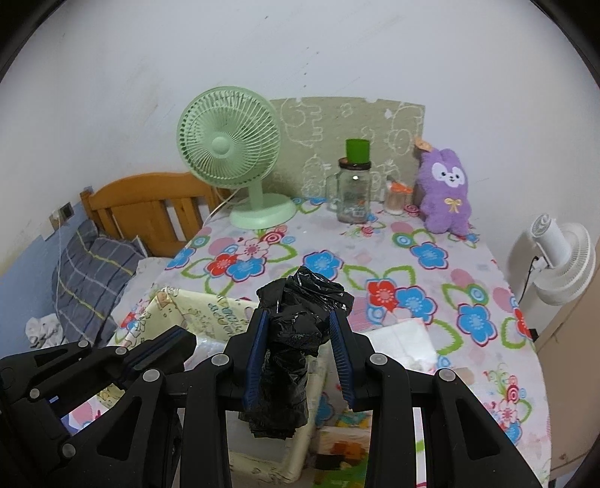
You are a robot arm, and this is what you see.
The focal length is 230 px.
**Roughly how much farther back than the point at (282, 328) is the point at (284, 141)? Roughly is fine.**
approximately 454 millimeters

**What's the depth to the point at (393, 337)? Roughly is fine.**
approximately 247 millimeters

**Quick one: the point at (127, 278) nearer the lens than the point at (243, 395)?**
no

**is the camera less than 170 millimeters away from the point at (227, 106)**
no

